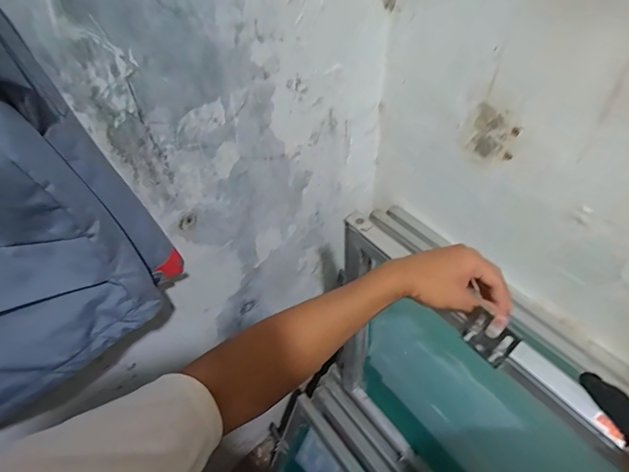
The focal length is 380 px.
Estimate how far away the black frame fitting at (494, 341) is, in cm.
41.4
